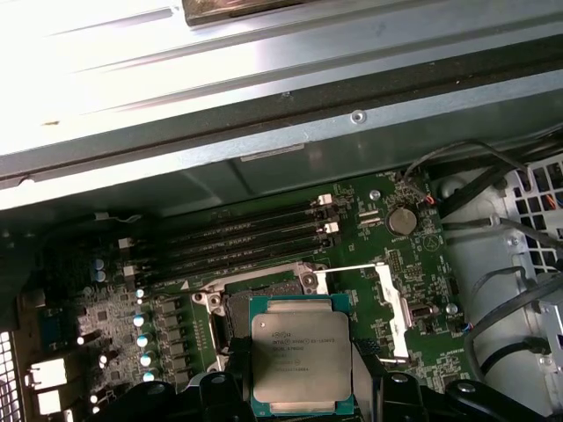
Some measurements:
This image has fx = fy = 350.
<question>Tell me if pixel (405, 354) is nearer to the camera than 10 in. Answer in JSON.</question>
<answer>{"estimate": true}</answer>
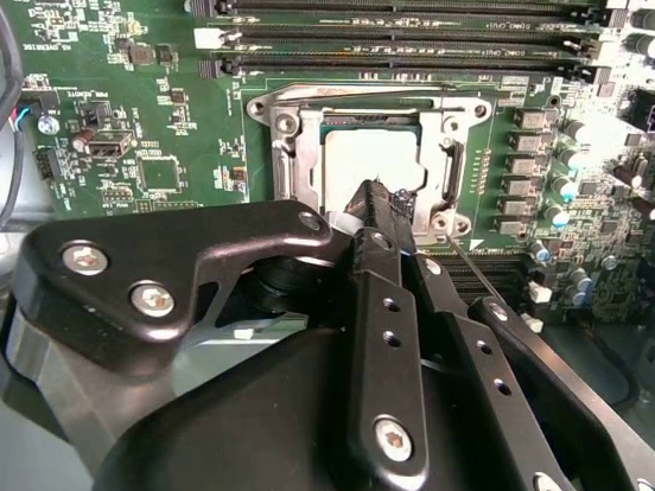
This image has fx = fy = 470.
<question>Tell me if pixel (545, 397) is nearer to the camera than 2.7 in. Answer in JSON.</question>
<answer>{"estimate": false}</answer>
